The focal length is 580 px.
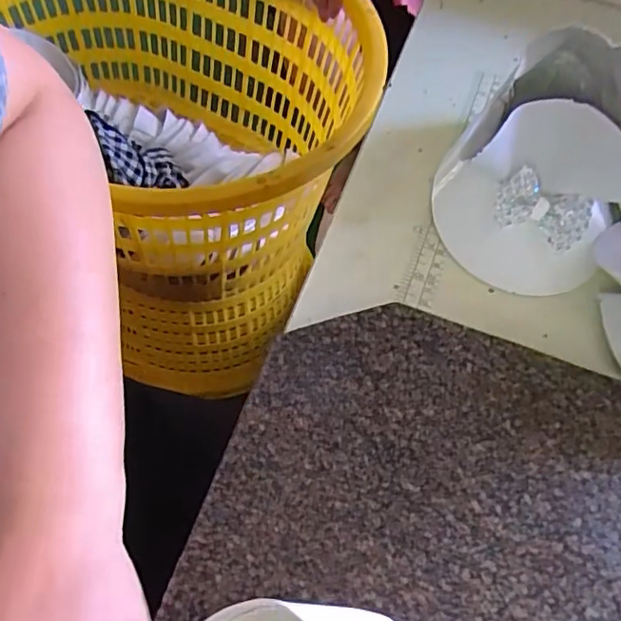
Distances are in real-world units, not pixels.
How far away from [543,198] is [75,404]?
0.960ft

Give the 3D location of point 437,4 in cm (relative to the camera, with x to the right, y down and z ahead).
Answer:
(10.8, -26.2, 52.7)

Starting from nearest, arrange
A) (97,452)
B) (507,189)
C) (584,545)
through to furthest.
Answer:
(97,452) → (584,545) → (507,189)

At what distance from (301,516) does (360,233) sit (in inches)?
7.33

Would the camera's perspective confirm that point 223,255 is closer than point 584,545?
No

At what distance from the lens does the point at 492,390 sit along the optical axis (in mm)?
316

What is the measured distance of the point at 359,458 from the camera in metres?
0.29

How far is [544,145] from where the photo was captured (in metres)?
0.37

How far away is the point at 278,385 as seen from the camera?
306mm

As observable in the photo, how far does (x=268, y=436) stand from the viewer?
0.959 ft

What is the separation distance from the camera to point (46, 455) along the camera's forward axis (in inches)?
9.36

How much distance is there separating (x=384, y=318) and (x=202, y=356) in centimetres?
72.6

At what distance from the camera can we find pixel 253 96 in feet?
3.25

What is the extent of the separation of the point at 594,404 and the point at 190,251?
1.606 ft

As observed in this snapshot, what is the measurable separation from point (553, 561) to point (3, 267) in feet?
0.94

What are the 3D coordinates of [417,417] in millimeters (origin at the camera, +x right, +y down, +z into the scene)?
(55, 57, 305)

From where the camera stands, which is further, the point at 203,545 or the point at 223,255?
the point at 223,255

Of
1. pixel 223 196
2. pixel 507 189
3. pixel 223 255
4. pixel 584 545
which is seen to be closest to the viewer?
pixel 584 545

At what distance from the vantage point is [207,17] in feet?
3.02

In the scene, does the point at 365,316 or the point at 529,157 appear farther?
the point at 529,157

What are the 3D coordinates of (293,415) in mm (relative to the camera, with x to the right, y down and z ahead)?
(-9, 55, 299)

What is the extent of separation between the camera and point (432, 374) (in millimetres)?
318

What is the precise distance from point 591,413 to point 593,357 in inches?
1.97
